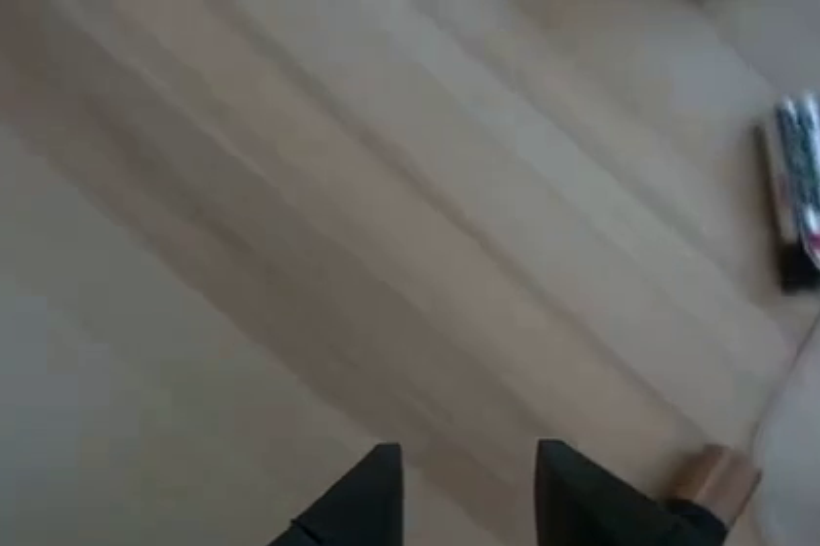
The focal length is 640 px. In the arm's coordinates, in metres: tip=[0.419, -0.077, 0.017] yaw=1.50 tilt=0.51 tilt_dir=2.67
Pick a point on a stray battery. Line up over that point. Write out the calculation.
Stray battery: at (813, 264)
Spot straight below the gripper: (412, 452)
Gap right in the image: about 0.106 m
Gap up in the image: about 0.048 m
Image right, in the arm's axes = (cos(yaw), sin(yaw)) = (cos(1.50), sin(1.50)) = (0.071, 0.997)
Image up, in the arm's axes = (-sin(yaw), cos(yaw)) = (-0.997, 0.071)
Move = gap right * image right + gap up * image up = 0.106 * (0.071, 0.997) + 0.048 * (-0.997, 0.071) = (-0.040, 0.109) m
Goal = tip + move = (0.419, -0.077) + (-0.040, 0.109) = (0.379, 0.032) m
Distance to move = sqrt((-0.040)^2 + 0.109^2) = 0.116 m
Lined up already (within 0.02 m)? 0.116 >= 0.02, so no
